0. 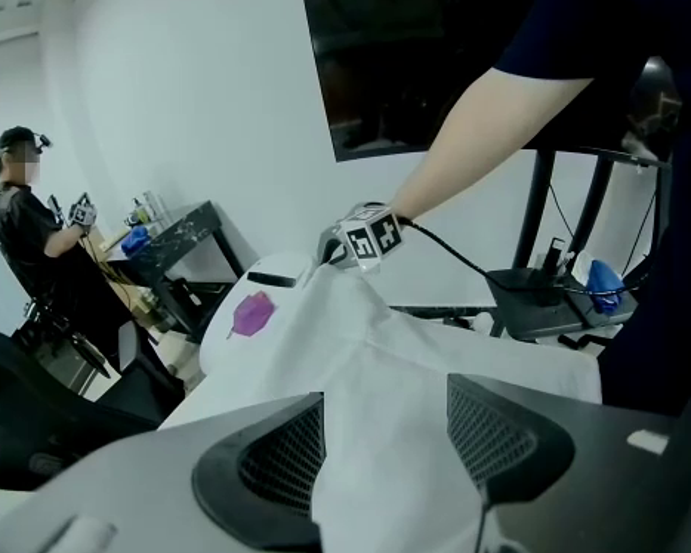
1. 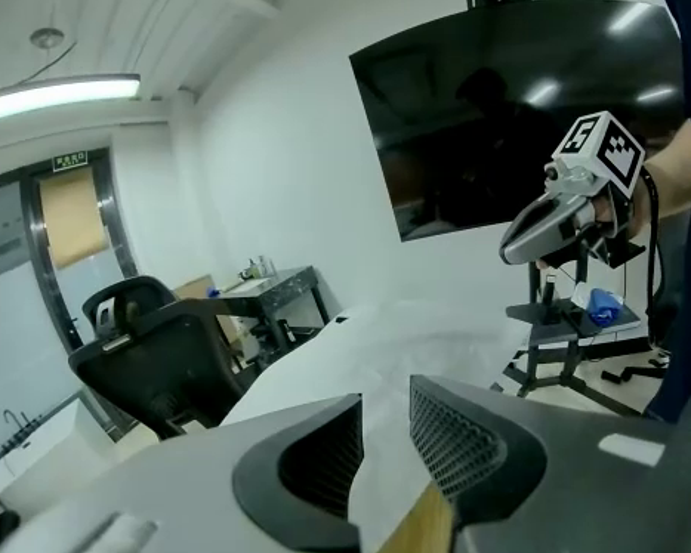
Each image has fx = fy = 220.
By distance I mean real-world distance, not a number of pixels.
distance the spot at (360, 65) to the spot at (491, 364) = 37.5 inches
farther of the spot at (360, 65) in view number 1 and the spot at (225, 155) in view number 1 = The spot at (225, 155) in view number 1
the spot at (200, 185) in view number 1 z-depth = 78.7 inches
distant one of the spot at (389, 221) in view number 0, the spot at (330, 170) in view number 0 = The spot at (330, 170) in view number 0
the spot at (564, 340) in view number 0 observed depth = 32.9 inches
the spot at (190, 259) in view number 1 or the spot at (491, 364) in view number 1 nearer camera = The spot at (491, 364) in view number 1
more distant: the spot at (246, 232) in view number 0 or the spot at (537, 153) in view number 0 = The spot at (246, 232) in view number 0
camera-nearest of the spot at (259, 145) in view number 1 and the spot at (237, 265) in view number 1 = The spot at (259, 145) in view number 1
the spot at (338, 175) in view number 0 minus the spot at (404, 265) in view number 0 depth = -7.1 inches
